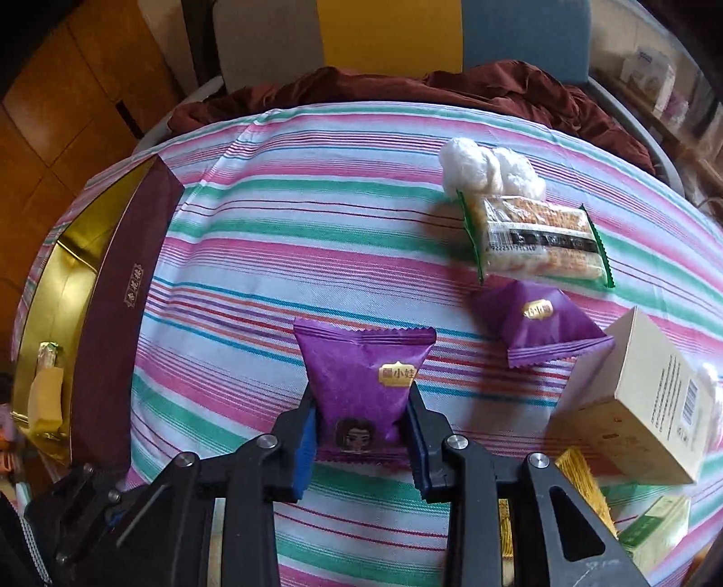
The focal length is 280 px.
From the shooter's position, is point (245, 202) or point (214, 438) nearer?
point (214, 438)

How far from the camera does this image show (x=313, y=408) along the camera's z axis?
0.316 feet

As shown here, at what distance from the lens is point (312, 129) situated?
228 millimetres

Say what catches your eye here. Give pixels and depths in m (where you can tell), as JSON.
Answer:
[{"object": "rice cracker pack", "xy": [538, 244], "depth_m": 0.127}, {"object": "purple snack packet", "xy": [362, 375], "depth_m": 0.094}, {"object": "crumpled maroon fabric", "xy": [407, 88], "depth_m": 0.241}, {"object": "cream cardboard carton", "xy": [642, 402]}, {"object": "striped cloth", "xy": [253, 253], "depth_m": 0.171}, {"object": "long box", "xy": [124, 316], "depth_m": 0.147}]

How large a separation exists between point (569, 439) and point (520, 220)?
0.403 feet

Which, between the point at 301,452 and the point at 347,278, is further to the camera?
the point at 347,278

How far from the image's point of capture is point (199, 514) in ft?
0.170

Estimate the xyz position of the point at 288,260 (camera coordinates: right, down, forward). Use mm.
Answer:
(-44, -34, 165)

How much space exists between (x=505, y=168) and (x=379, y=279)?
108 mm

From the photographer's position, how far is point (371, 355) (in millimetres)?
95

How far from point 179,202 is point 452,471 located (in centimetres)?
29.7

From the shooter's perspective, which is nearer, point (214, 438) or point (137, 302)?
point (214, 438)

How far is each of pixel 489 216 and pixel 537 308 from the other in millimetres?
65

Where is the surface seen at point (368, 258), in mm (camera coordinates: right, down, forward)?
(5, -33, 159)

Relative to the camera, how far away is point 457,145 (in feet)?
0.456

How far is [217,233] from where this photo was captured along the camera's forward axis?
18.6cm

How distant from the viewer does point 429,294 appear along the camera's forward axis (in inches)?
5.73

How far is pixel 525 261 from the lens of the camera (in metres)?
0.127
